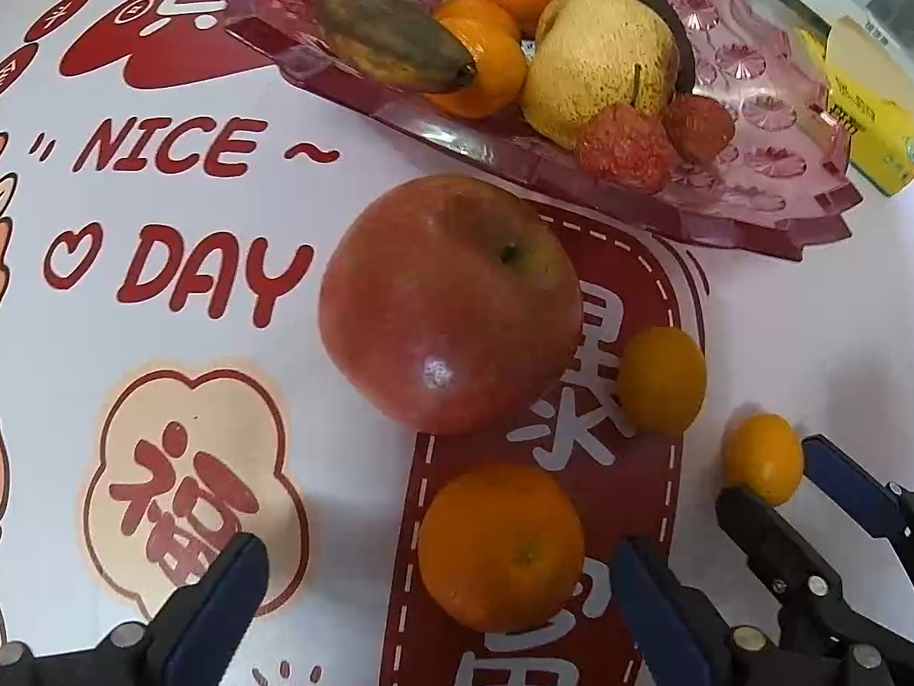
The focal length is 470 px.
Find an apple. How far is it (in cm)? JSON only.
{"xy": [451, 293], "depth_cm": 9.7}
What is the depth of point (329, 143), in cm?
15.8
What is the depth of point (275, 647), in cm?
12.8
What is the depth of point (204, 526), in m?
0.131
